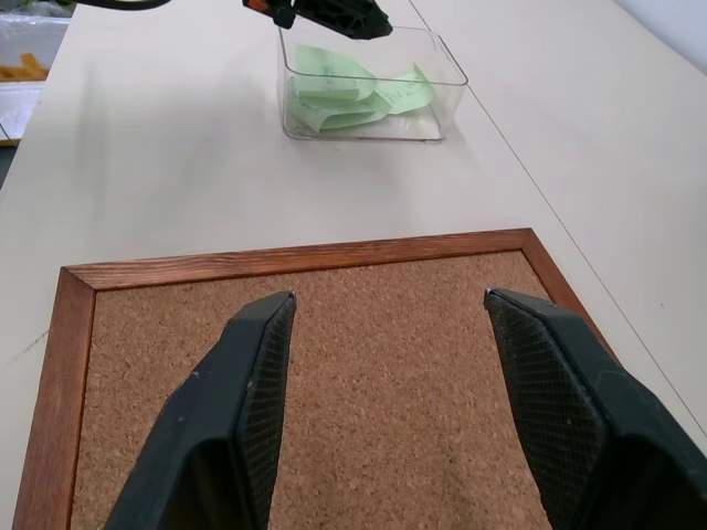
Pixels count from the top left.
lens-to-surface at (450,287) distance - 26.1 centimeters
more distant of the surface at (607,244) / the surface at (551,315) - the surface at (607,244)
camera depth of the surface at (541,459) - 7.4 centimeters
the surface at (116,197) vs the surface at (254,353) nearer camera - the surface at (254,353)
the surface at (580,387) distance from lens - 6.2 centimeters
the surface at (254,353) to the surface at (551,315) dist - 5.2 centimeters
